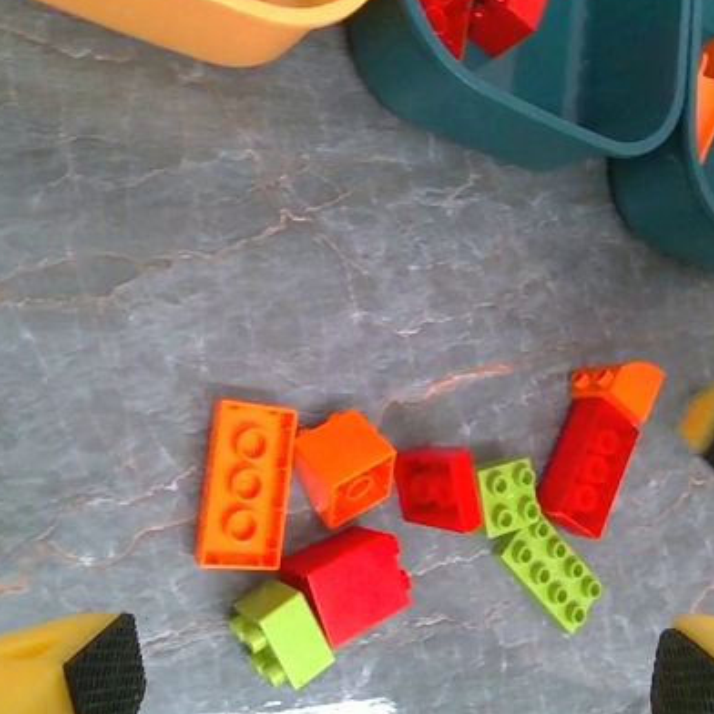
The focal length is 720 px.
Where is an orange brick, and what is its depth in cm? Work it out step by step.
Pixel: (254, 436)
Edge pixels: (237, 567), (256, 404)
Apparent size = sqrt((256 - 237)^2 + (567 - 404)^2) = 164 px
Actual size: about 6.4 cm
Distance from the camera = focal length * actual size / apparent size = 720 * 6.4 / 164 = 28.1 cm
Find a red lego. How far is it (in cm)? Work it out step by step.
Pixel: (354, 581)
Edge pixels: (311, 602), (398, 554)
Apparent size = sqrt((398 - 311)^2 + (602 - 554)^2) = 99 px
Actual size: about 4.0 cm
Distance from the camera = focal length * actual size / apparent size = 720 * 4.0 / 99 = 29.1 cm
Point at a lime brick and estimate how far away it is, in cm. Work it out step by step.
Pixel: (274, 622)
Edge pixels: (255, 588), (307, 682)
Apparent size = sqrt((307 - 255)^2 + (682 - 588)^2) = 107 px
Actual size: about 4.1 cm
Distance from the camera = focal length * actual size / apparent size = 720 * 4.1 / 107 = 27.6 cm
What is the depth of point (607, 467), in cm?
36.3
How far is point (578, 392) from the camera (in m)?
0.378
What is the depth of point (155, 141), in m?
0.282
